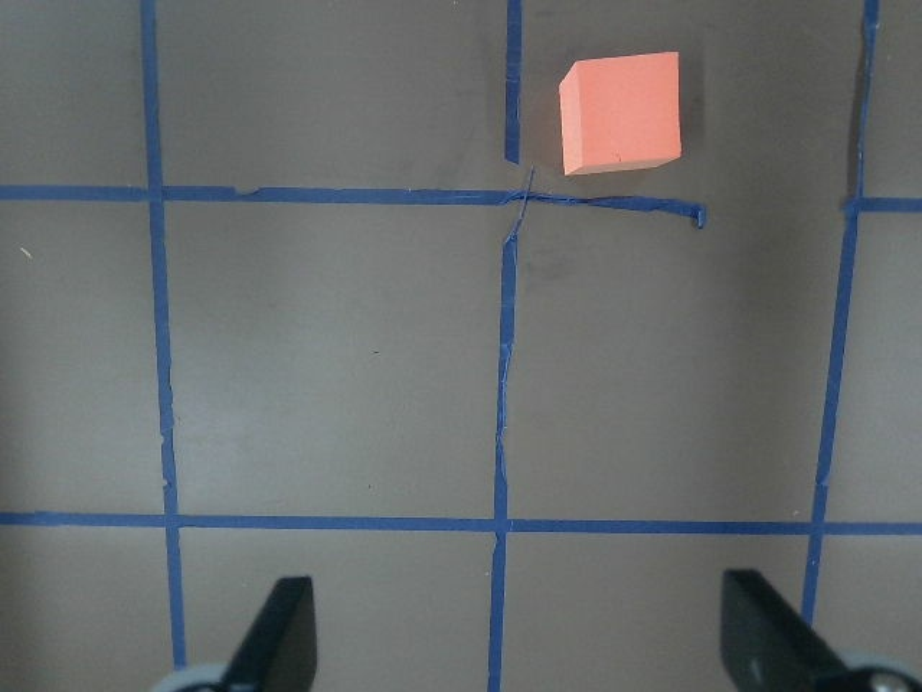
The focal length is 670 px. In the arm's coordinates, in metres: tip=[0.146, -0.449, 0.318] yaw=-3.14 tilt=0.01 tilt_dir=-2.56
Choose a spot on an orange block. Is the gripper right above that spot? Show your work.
Orange block: at (620, 101)
Where the gripper would land: (479, 385)
Error right in the picture ≈ 0.084 m
Error up in the picture ≈ 0.178 m
Picture right, in the arm's axes = (cos(yaw), sin(yaw)) = (cos(-3.14), sin(-3.14)) = (-1.000, -0.002)
Picture up, in the arm's axes = (-sin(yaw), cos(yaw)) = (0.002, -1.000)
Move = error right × picture right + error up × picture up = 0.084 × (-1.000, -0.002) + 0.178 × (0.002, -1.000) = (-0.084, -0.178) m
Target = tip + move = (0.146, -0.449) + (-0.084, -0.178) = (0.062, -0.627) m
Length of the move = √((-0.084)² + (-0.178)²) = 0.197 m
Lined up (within 0.02 m)? 0.197 ≥ 0.02, so no
